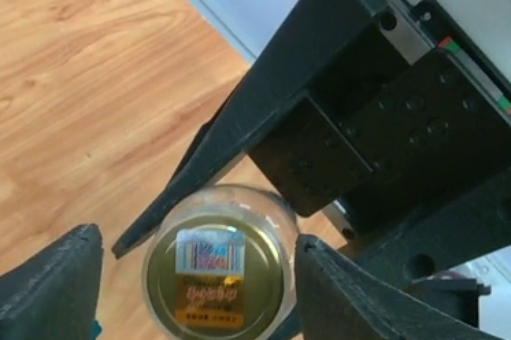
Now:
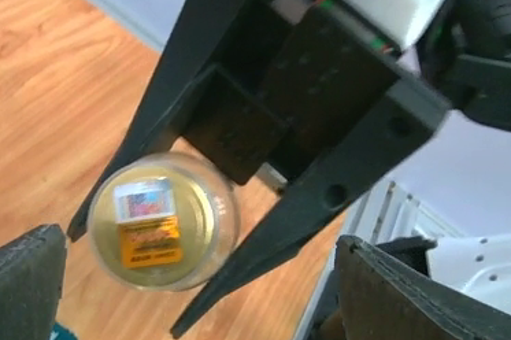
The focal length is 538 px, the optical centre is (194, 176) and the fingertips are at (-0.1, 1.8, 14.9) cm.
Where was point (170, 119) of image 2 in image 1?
[246, 147]
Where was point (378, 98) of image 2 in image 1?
[498, 169]
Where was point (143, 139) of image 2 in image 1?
[212, 163]
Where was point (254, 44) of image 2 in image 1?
[350, 70]
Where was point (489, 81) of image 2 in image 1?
out of view
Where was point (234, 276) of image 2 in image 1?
[289, 331]
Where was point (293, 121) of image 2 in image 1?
[381, 166]
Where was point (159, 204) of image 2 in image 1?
[227, 260]
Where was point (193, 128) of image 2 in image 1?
[264, 148]
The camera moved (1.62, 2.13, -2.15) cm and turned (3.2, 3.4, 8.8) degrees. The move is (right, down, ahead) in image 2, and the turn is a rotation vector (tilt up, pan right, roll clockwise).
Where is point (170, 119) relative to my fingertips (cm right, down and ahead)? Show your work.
In image 1: (246, 147)
Lens distortion: small
With the camera's turn undone = (246, 147) rotated by (-3.2, -3.4, -8.8) degrees = (211, 172)
Disparity in y = 172 - 119 = 53 px
Pixels from centre = 172 - 176 = -4 px
Depth = (focal length * move down - pixels from centre * move ahead) / disparity = (538 * 2.13 - (-4) * (-2.15)) / 53 = (1145.94 - 8.6) / 53 = 1137.34 / 53 = 21.5 cm
Right of the camera = (x - centre x) * depth / focal length = (170 - 194) * 21.5 / 538 = -1.0 cm
Down from the camera = (y - centre y) * depth / focal length = (119 - 176) * 21.5 / 538 = -2.3 cm
From the fingertips = (right, down, depth) - fingertips = (-1.0, -2.3, 21.5) - (-0.1, 1.8, 14.9) = (-0.9, -4.1, 6.6) cm
If I closed now, would that point be between the fingertips? no
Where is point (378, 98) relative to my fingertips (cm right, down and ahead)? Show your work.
In image 1: (498, 169)
Lens distortion: small
With the camera's turn undone = (498, 169) rotated by (-3.2, -3.4, -8.8) degrees = (455, 156)
Disparity in x = 455 - 378 = 77 px
Pixels from centre = 455 - 194 = 261 px
Depth = (focal length * move right - pixels from centre * move ahead) / disparity = (538 * 1.62 - 261 * (-2.15)) / 77 = (871.56 - (-561.15)) / 77 = 1432.71 / 77 = 18.6 cm
Right of the camera = (x - centre x) * depth / focal length = (378 - 194) * 18.6 / 538 = 6.4 cm
Down from the camera = (y - centre y) * depth / focal length = (98 - 176) * 18.6 / 538 = -2.7 cm
From the fingertips = (right, down, depth) - fingertips = (6.4, -2.7, 18.6) - (-0.1, 1.8, 14.9) = (6.5, -4.5, 3.7) cm
If I closed now, would that point be between the fingertips? no
